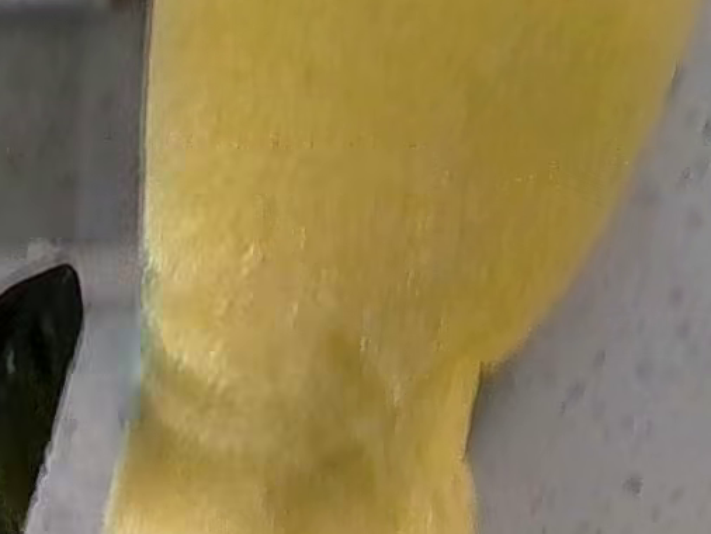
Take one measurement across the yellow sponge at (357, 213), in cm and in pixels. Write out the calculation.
Physical size ≈ 5.7 cm
Edges: (143, 196), (600, 234)
Size in the image = √((600 − 143)² + (234 − 196)²) = 459 px
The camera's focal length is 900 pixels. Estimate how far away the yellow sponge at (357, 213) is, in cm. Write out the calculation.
Distance = focal length × physical size / size in the image = 900 × 5.7 / 459 = 11.2 cm
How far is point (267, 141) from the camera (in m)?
0.099
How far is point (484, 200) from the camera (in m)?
0.106
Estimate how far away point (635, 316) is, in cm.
14.4
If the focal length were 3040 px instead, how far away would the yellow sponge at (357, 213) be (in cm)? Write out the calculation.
Distance = focal length × physical size / size in the image = 3040 × 5.7 / 459 = 37.8 cm
